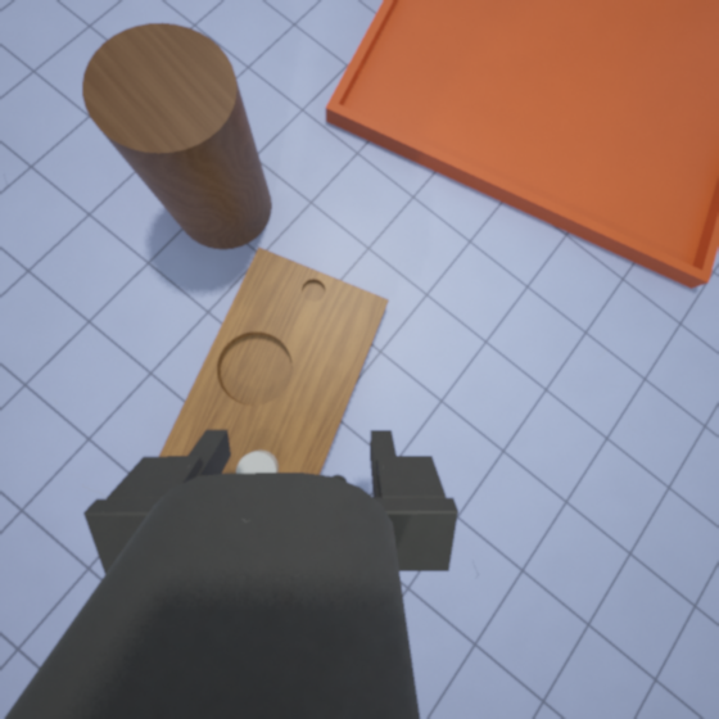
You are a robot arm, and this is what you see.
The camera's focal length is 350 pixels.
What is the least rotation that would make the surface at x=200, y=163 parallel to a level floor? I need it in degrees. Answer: 90°
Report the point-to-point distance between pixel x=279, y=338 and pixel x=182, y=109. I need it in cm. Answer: 10.7 cm
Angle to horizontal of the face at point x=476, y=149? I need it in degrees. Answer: 0°
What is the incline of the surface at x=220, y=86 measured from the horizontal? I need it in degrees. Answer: 0°
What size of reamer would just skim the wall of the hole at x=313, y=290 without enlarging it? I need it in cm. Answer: 1.4 cm
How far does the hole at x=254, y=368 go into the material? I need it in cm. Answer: 0.7 cm
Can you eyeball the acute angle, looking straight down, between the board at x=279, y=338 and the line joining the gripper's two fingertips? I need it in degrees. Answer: 69°
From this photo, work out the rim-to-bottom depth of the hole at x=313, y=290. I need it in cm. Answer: 0.4 cm
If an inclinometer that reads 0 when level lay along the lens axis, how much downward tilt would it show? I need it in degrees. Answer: 81°
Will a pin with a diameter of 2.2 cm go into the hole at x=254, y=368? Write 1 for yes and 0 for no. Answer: 1
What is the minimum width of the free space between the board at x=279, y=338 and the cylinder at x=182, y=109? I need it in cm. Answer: 1.2 cm
